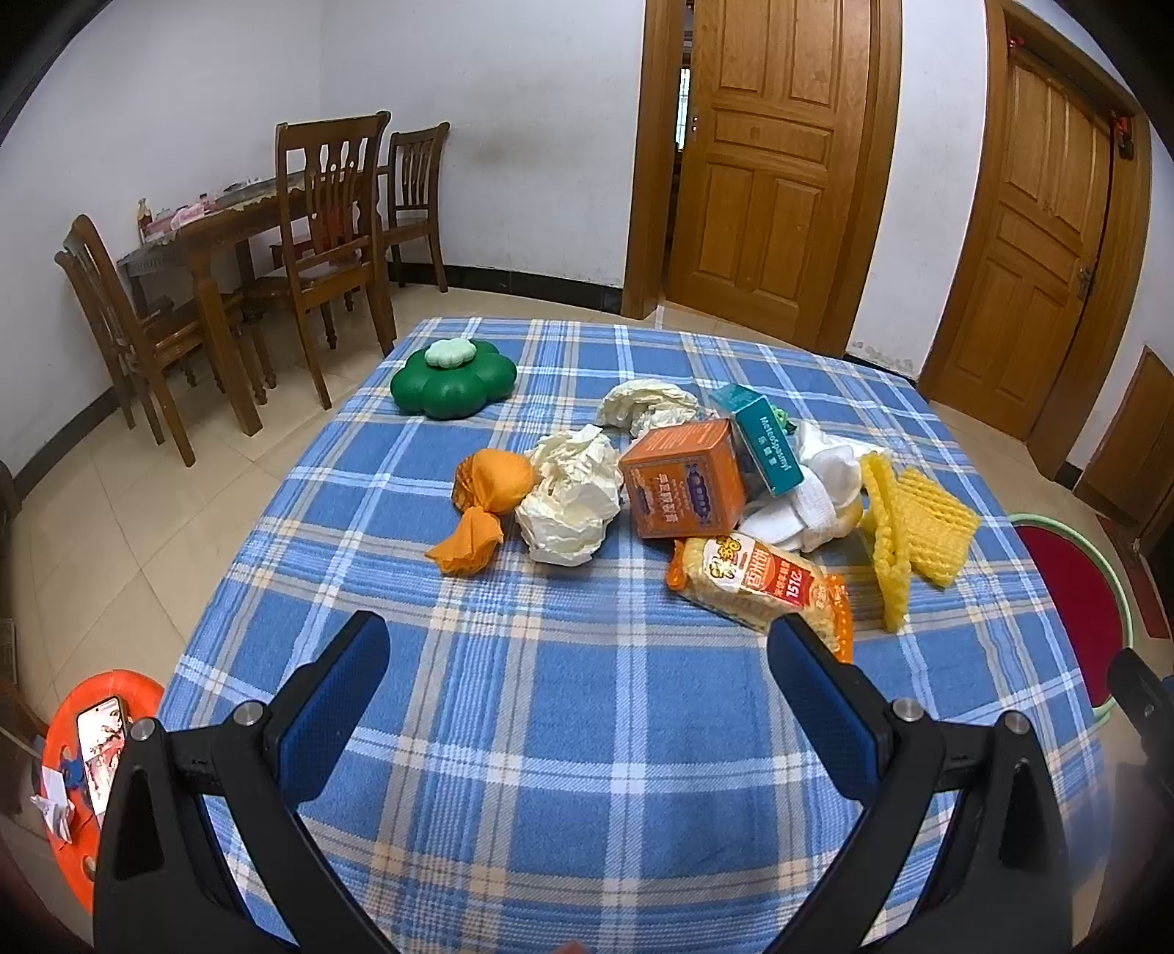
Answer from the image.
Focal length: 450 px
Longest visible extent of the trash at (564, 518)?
The physical length of the trash at (564, 518) comes to roughly 67 millimeters.
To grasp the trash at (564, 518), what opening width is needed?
The trash at (564, 518) is approximately 40 millimeters in width.
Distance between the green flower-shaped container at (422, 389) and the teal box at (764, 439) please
A straight line from the green flower-shaped container at (422, 389) to the teal box at (764, 439) would be 231 millimeters long.
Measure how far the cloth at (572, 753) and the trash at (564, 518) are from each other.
The vector from the cloth at (572, 753) to the trash at (564, 518) has a length of 102 millimeters.
